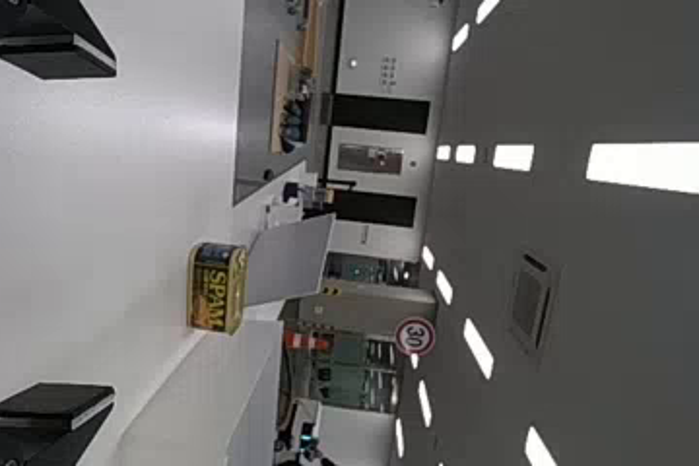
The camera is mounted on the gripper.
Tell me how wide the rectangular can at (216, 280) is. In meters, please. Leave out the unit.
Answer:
0.060
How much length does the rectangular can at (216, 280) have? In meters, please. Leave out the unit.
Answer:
0.093
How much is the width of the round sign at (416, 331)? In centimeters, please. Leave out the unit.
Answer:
42.1
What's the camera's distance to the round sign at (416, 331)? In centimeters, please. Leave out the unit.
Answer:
487.6
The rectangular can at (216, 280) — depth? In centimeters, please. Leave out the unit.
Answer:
44.8
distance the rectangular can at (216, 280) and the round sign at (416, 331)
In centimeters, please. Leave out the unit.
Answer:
473.0
